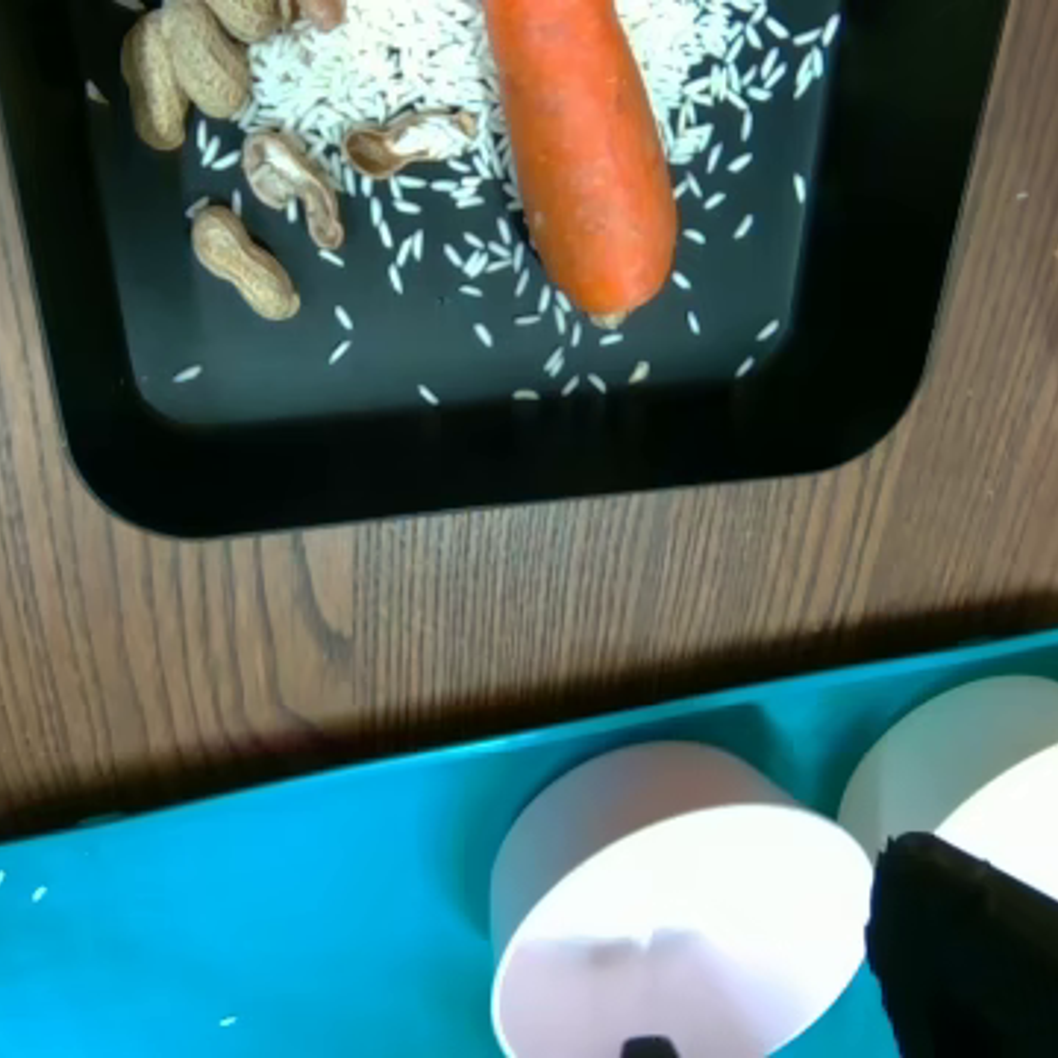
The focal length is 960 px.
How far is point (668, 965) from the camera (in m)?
0.31
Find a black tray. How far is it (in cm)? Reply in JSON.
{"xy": [295, 442], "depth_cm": 22.9}
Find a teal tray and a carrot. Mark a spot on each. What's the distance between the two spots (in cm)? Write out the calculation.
Teal tray: pixel (257, 921), depth ≈ 30.1 cm
Carrot: pixel (583, 130), depth ≈ 18.7 cm
Difference across the image ≈ 21.9 cm
Depth difference = 30.1 - 18.7 = 11.4 cm
Distance = sqrt(difference across the image^2 + depth difference^2) = sqrt(21.9^2 + 11.4^2) = 24.7 cm
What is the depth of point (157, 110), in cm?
19.0
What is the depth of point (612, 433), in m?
0.23
